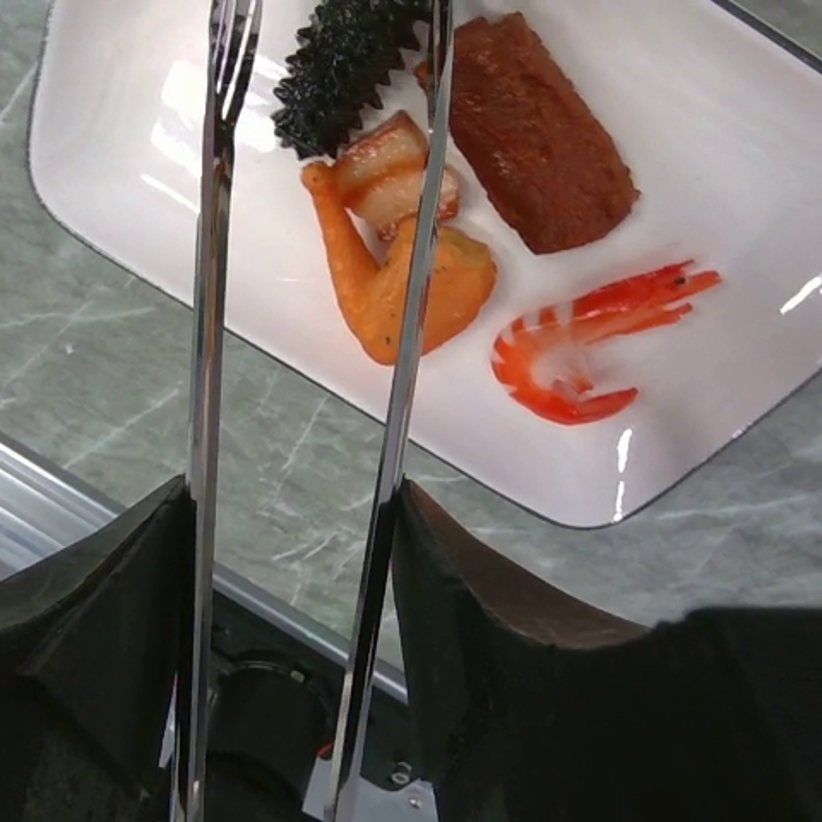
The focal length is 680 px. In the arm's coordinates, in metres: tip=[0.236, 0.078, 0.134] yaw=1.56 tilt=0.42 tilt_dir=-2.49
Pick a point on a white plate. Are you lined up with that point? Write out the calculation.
White plate: pixel (732, 132)
Where the gripper would land: (375, 325)
Offset right in the picture ~ 0.093 m
Offset up in the picture ~ 0.062 m
Picture right, in the arm's axes = (cos(yaw), sin(yaw)) = (cos(1.56), sin(1.56)) = (0.011, 1.000)
Picture up, in the arm's axes = (-sin(yaw), cos(yaw)) = (-1.000, 0.011)
Move = offset right * picture right + offset up * picture up = 0.093 * (0.011, 1.000) + 0.062 * (-1.000, 0.011) = (-0.061, 0.094) m
New position = tip + move = (0.236, 0.078) + (-0.061, 0.094) = (0.175, 0.172) m
Distance to move = sqrt((-0.061)**2 + 0.094**2) = 0.112 m
Lined up (within 0.02 m)? 0.112 >= 0.02, so no
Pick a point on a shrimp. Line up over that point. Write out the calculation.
Shrimp: pixel (636, 303)
Where the gripper would land: (375, 325)
Offset right in the picture ~ 0.080 m
Offset up in the picture ~ 0.012 m
Picture right, in the arm's axes = (cos(yaw), sin(yaw)) = (cos(1.56), sin(1.56)) = (0.011, 1.000)
Picture up, in the arm's axes = (-sin(yaw), cos(yaw)) = (-1.000, 0.011)
Move = offset right * picture right + offset up * picture up = 0.080 * (0.011, 1.000) + 0.012 * (-1.000, 0.011) = (-0.011, 0.080) m
New position = tip + move = (0.236, 0.078) + (-0.011, 0.080) = (0.225, 0.158) m
Distance to move = sqrt((-0.011)**2 + 0.080**2) = 0.081 m
Lined up to begin with (within 0.02 m)? 0.081 >= 0.02, so no
